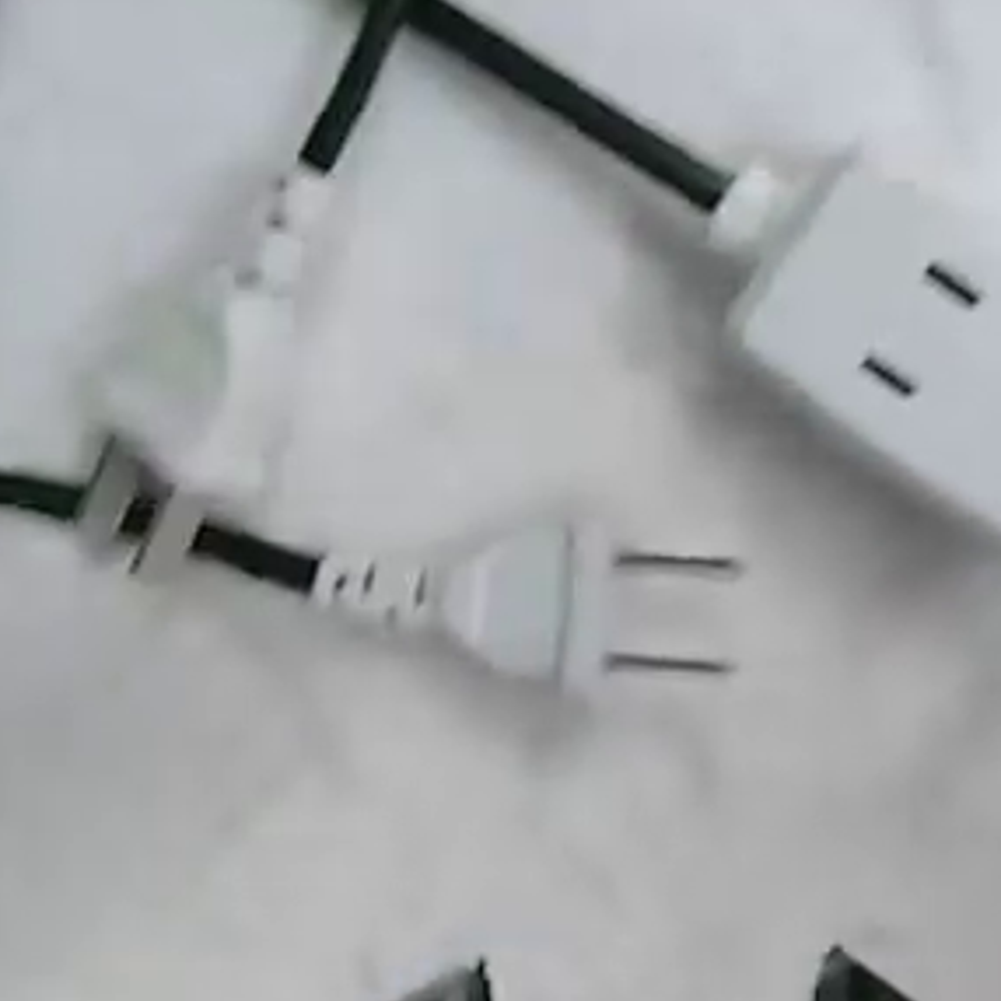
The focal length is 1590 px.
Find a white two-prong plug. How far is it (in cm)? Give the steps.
Position in the image: (519, 596)
Endpoints: (510, 677), (545, 523)
Size in the image = √((545 - 510)² + (677 - 523)²) = 158 px
Actual size ≈ 1.8 cm
Distance = focal length · actual size / size in the image = 1590 · 1.8 / 158 = 18.1 cm
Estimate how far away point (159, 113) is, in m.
0.173
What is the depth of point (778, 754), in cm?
18.9
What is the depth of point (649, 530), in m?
0.181
